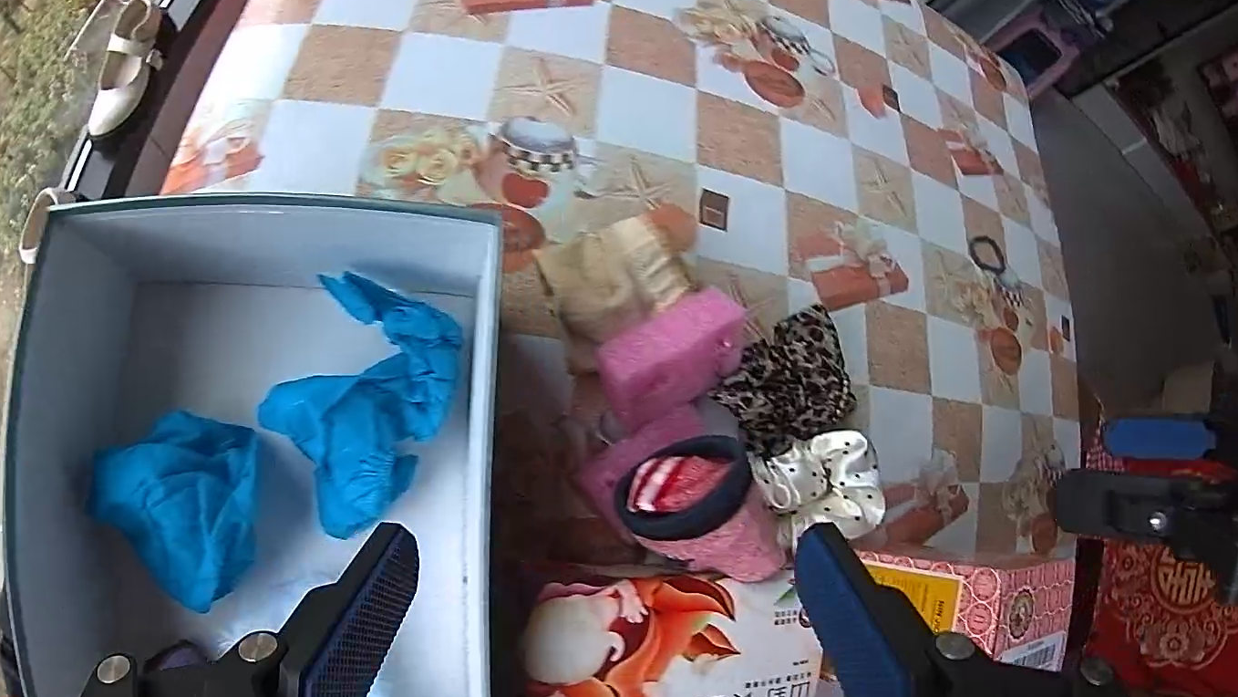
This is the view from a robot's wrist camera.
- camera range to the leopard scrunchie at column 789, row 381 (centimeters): 30.2
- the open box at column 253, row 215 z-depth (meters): 0.175
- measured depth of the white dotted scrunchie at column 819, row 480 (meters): 0.257
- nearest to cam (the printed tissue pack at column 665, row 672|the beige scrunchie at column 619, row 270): printed tissue pack
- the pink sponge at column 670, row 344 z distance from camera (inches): 9.7
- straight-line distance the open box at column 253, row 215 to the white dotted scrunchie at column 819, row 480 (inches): 10.8
